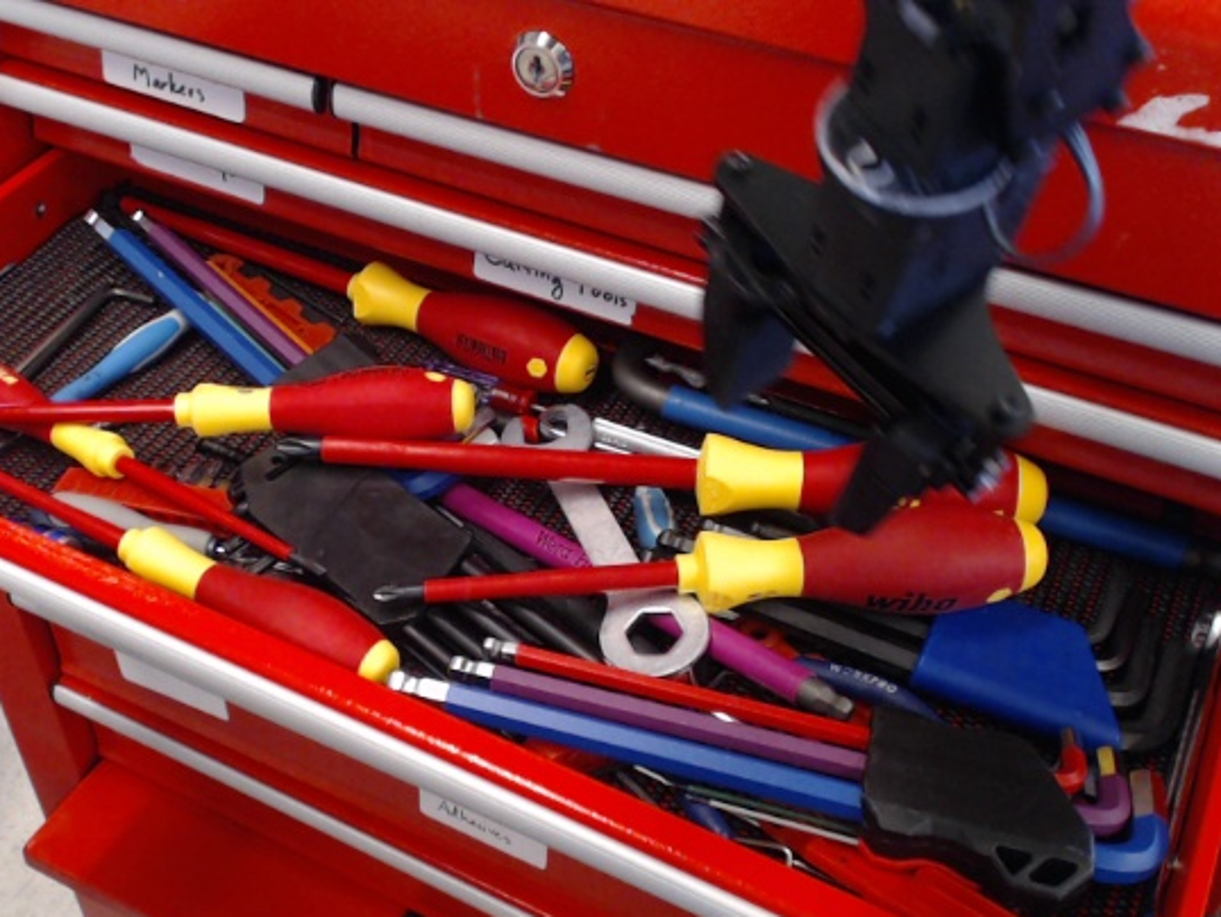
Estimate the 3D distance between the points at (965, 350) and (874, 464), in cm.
3.6
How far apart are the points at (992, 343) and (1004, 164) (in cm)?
4.7
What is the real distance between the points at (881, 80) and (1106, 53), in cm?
4.1
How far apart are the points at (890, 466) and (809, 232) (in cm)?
5.9
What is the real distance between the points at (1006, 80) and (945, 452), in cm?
9.4
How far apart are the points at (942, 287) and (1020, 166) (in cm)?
3.3
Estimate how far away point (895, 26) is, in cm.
26.1
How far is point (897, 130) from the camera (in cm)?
27.4
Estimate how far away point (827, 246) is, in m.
0.31
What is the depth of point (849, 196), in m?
0.30
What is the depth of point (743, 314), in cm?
35.6
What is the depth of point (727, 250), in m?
0.35
